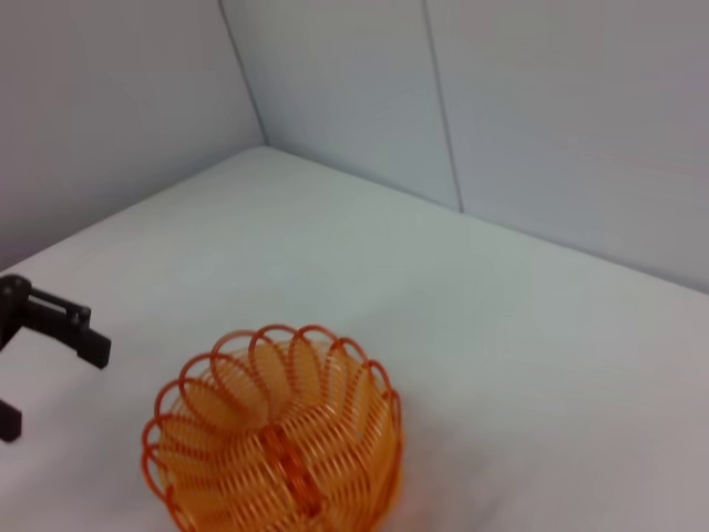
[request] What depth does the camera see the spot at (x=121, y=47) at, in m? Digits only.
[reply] 0.769
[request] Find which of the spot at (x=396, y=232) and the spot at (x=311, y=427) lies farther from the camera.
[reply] spot at (x=396, y=232)
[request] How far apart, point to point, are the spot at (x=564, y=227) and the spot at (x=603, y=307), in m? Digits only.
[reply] 0.082
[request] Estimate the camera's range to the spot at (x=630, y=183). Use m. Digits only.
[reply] 0.436
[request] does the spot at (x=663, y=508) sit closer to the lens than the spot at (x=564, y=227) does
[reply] Yes
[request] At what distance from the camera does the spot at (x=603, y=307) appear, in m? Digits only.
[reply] 0.448
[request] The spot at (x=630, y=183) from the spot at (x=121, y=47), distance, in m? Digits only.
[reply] 0.590
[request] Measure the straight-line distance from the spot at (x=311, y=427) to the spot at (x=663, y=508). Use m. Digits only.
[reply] 0.198
